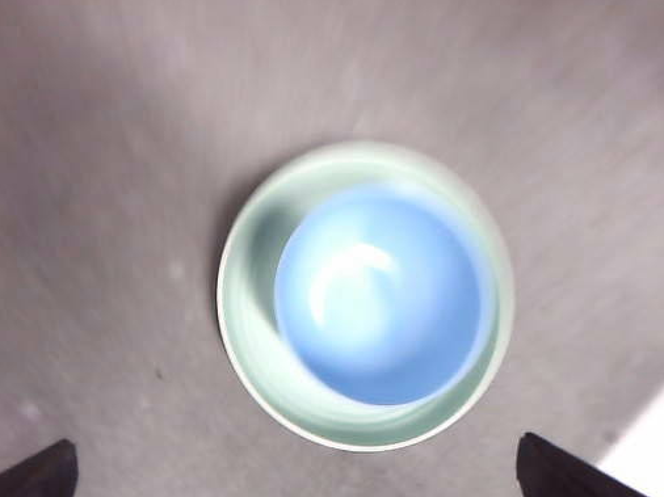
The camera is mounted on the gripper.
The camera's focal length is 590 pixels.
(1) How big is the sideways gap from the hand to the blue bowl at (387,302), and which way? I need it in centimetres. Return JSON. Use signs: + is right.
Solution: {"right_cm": 6.1}
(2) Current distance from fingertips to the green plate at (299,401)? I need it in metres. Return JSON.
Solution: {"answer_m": 0.279}
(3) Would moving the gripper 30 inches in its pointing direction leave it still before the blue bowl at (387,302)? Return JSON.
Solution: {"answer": false}
